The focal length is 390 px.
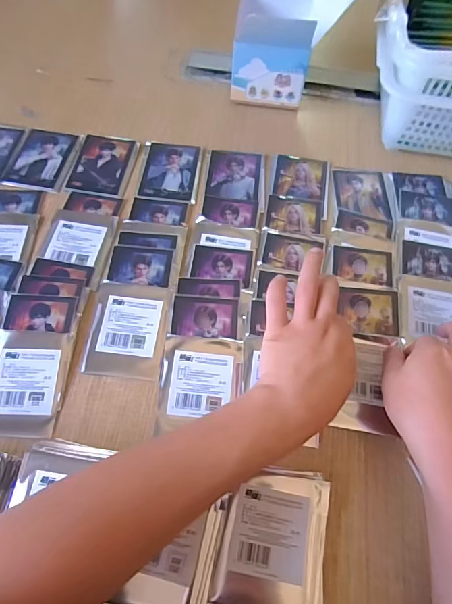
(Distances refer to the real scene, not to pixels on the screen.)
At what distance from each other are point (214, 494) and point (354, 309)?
25.6 cm

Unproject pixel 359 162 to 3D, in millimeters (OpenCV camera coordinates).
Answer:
(186, -194, 547)

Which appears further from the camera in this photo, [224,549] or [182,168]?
[182,168]

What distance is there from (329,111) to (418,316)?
356 mm

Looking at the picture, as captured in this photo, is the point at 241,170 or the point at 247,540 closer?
the point at 247,540

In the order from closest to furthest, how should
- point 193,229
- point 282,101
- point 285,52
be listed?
1. point 193,229
2. point 285,52
3. point 282,101

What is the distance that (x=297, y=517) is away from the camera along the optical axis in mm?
321

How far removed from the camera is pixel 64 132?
554 millimetres

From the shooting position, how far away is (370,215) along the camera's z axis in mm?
497

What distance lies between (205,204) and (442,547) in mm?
417

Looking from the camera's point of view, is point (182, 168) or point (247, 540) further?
point (182, 168)

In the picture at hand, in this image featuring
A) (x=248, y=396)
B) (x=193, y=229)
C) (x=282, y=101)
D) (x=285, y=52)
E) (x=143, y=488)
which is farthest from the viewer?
(x=282, y=101)

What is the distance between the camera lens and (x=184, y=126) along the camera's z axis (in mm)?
580

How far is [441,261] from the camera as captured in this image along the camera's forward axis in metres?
0.464

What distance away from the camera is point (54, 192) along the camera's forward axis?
50.3 cm

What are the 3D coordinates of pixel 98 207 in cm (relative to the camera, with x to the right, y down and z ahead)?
(-15.9, -11.7, 49.1)

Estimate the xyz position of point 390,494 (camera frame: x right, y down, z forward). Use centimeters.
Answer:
(15.0, 17.4, 34.8)

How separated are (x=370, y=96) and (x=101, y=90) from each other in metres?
0.414

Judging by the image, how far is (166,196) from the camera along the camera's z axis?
1.661 feet

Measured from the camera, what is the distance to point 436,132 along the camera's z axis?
50.6cm

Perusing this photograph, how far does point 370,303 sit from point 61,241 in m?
0.363

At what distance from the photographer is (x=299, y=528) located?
0.318 m

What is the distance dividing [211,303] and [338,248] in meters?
0.170
